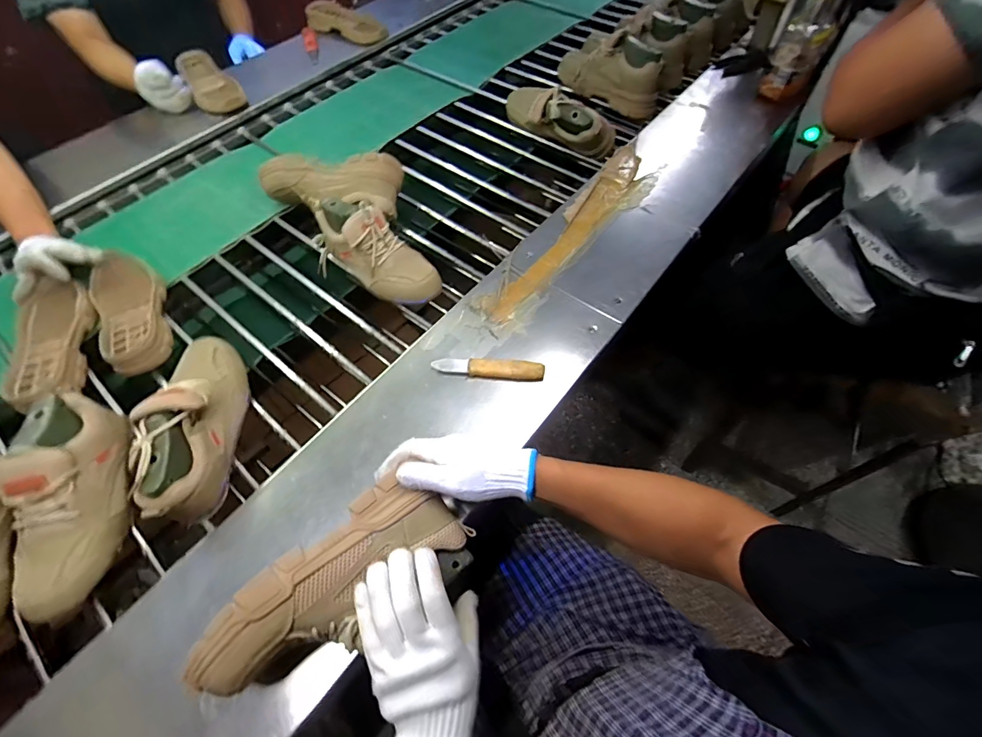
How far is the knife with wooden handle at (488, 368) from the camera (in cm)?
63.1
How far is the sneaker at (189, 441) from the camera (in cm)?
57.5
